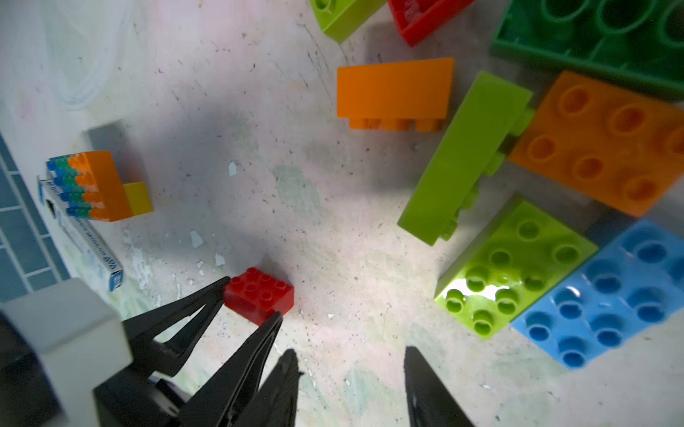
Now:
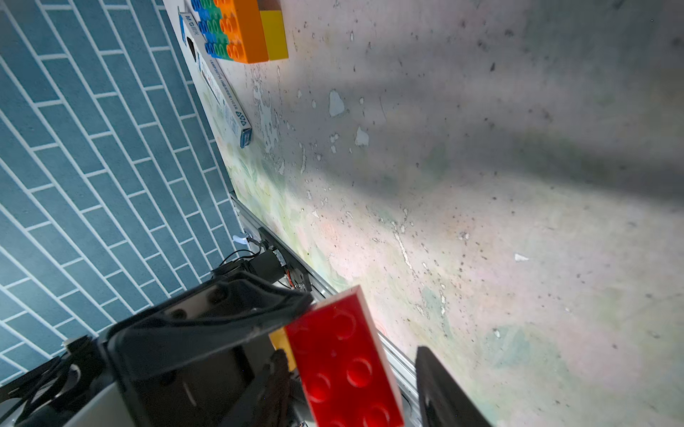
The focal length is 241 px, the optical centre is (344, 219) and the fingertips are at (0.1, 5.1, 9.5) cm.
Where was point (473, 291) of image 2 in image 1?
[322, 354]
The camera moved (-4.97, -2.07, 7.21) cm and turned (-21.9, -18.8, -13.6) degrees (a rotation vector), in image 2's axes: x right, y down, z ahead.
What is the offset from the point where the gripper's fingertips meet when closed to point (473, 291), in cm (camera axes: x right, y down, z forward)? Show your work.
Match in image 1: (322, 354)
Lens distortion: small
With the camera's turn undone = (322, 354) rotated by (21.9, 18.8, 13.6) degrees = (382, 252)
Disparity in x = 382 - 473 = -91 px
Pixels from centre = 382 - 344 = 38 px
Depth = (focal length × move right - pixels from centre × move ahead) / disparity = (241 × (-4.97) - 38 × 7.21) / (-91) = (-1197.77 - 273.98) / (-91) = -1471.75 / (-91) = 16.2 cm
Right of the camera ≈ 8.7 cm
Down from the camera ≈ 4.5 cm
From the fingertips = (right, down, depth) - fingertips = (8.7, 4.5, 16.2) - (0.1, 5.1, 9.5) = (8.6, -0.6, 6.7) cm
Would the fingertips close on that exact spot? no
